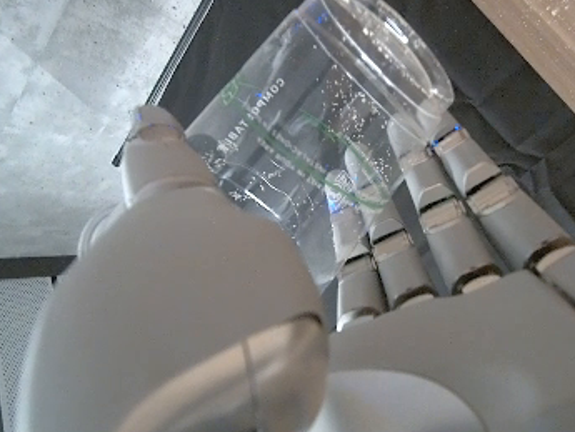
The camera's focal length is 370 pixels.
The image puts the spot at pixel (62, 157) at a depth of 1.27 m.
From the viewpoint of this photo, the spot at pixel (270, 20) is 0.78 m away.
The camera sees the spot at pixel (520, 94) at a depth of 0.43 m.
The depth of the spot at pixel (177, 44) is 1.05 m.
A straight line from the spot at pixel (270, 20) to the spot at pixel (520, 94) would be 0.54 m long.
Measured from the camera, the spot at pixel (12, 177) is 1.26 m away.
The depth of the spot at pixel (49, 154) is 1.25 m.
